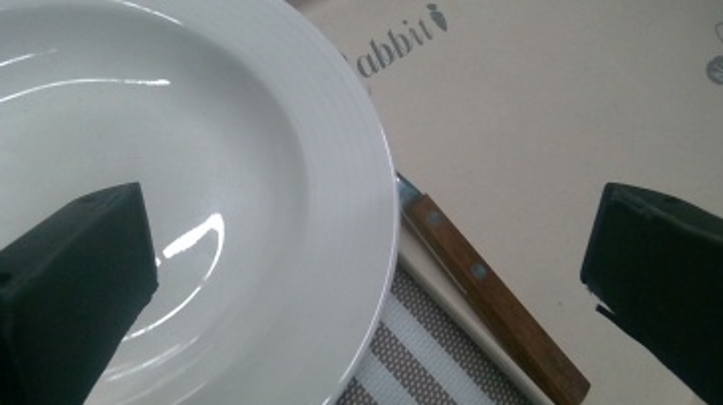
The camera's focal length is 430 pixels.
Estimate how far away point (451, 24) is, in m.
0.237
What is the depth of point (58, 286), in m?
0.061
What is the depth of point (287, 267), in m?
0.146
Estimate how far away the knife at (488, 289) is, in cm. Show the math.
Actual span: about 1.5 cm
Opposite edges: (471, 305), (499, 280)
Span in pixels = sqrt((499 - 471)^2 + (305 - 280)^2) = 38 px
Distance from the camera = focal length * actual span / span in pixels = 430 * 1.5 / 38 = 17.0 cm
